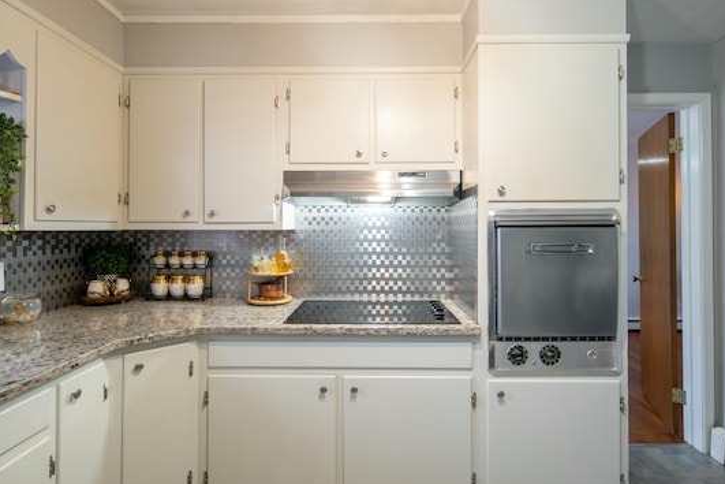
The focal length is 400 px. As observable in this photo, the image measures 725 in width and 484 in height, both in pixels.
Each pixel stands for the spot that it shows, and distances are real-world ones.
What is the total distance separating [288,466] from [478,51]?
2.01m

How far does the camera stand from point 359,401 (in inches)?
68.7

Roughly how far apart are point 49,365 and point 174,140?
1277 mm

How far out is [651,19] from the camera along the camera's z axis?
2.12 metres

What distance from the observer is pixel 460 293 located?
87.6 inches

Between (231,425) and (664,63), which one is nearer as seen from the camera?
(231,425)

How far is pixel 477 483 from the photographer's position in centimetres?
174

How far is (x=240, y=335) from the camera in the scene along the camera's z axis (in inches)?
68.6

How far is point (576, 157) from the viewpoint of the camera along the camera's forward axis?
1.76 metres

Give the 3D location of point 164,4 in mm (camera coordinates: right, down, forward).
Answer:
(-991, -1186, 2040)

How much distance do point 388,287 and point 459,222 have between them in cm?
57

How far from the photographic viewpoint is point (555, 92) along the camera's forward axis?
1.77 meters

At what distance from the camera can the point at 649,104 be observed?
2.41 m

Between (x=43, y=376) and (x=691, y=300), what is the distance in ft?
10.4

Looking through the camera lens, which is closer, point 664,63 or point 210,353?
point 210,353

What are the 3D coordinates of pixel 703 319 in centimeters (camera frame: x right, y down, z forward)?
(202, 46, 235)

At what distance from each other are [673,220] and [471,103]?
1723 millimetres

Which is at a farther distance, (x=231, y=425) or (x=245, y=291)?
(x=245, y=291)

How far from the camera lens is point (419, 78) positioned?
210 centimetres

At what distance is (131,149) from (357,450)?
1.87 m

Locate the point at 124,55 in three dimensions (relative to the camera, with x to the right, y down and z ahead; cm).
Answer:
(-125, -98, 214)
